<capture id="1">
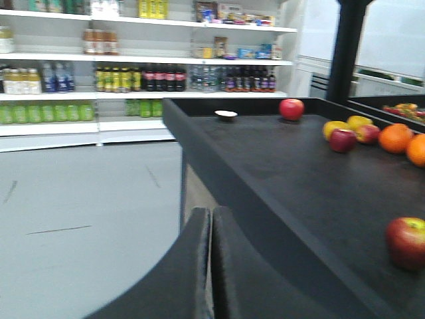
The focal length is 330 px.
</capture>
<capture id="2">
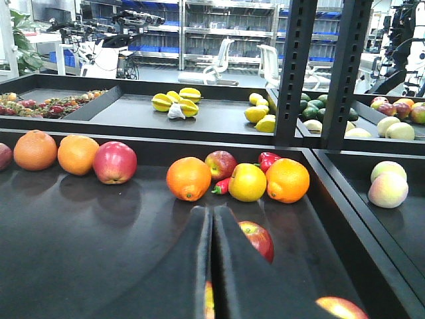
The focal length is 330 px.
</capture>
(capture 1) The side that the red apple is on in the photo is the right.
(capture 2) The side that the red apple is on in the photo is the left.
